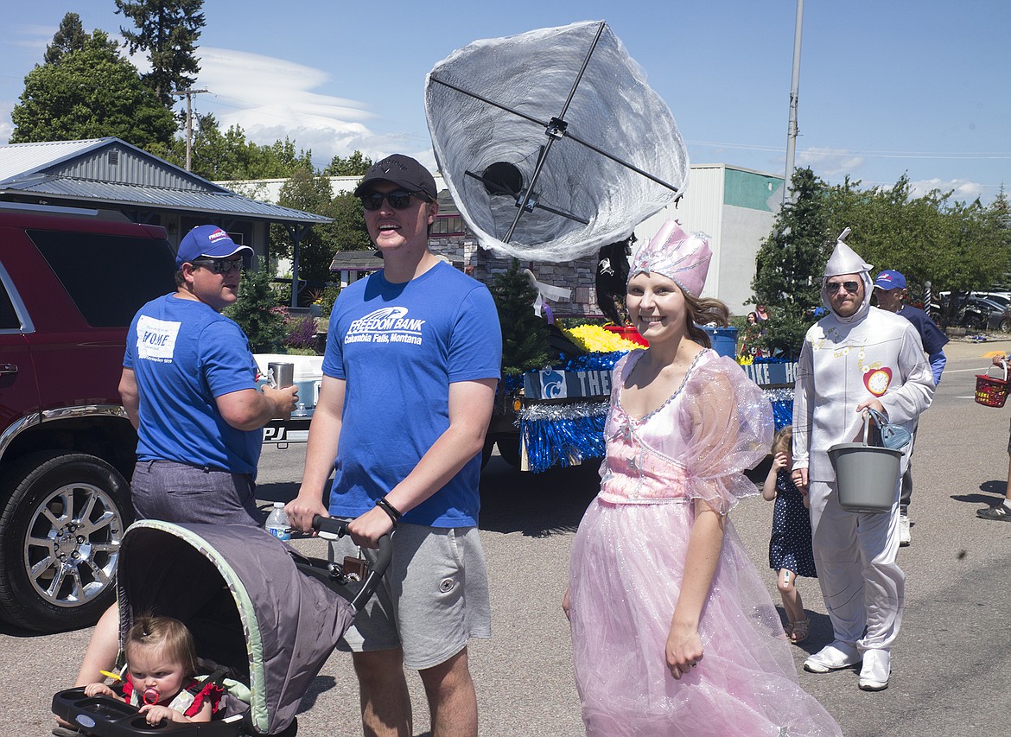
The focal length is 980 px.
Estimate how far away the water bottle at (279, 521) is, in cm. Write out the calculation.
Endpoints: (278, 502), (278, 539)
True size ≈ 15.4 cm
Apparent size = 539 - 502 = 37 px
Distance = focal length · true size / apparent size = 980 · 15.4 / 37 = 407.9 cm
